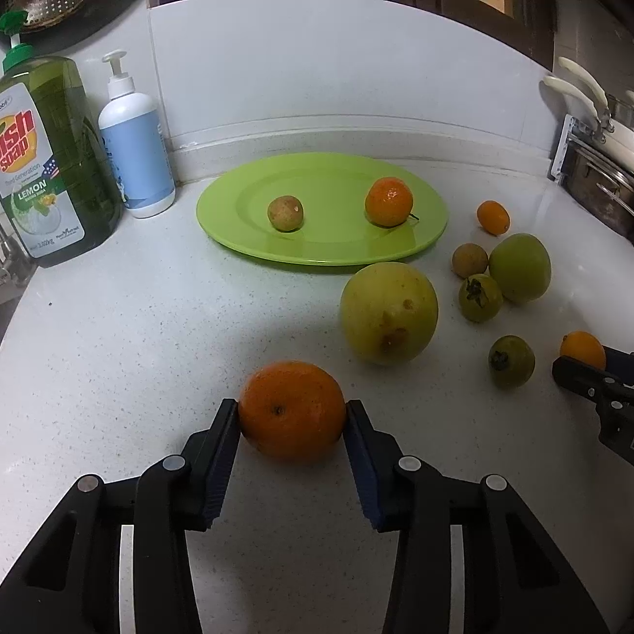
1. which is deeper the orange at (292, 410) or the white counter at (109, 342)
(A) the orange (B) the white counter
B
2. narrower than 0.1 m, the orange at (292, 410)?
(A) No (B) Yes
B
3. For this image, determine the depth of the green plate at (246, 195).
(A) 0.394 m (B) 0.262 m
B
